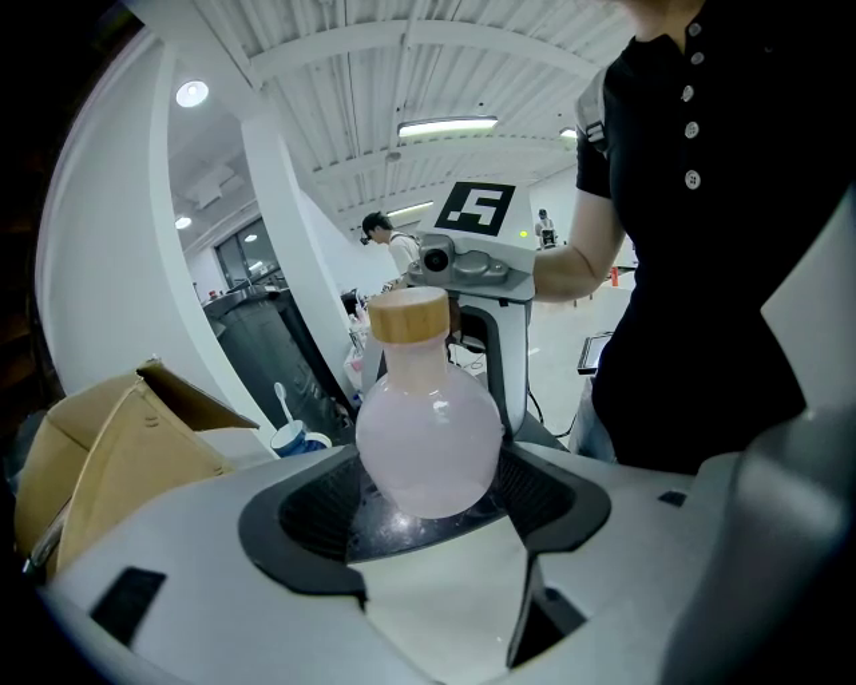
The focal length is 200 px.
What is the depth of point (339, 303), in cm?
131.3
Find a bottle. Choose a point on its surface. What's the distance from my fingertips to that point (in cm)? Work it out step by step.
Where the fingertips would meet: pixel (442, 436), depth ≈ 11.0 cm
Bottle: pixel (430, 427), depth ≈ 8.4 cm
Ahead = object depth - fingertip depth = 8.4 - 11.0 = -2.6 cm
Right of the fingertips ≈ -0.7 cm
Down from the fingertips ≈ -1.7 cm
Total distance = √(ahead² + right² + down²) = √((-2.6)² + (-0.7)² + (-1.7)²) = 3.2 cm
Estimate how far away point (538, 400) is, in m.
1.427
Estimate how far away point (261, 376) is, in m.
0.697
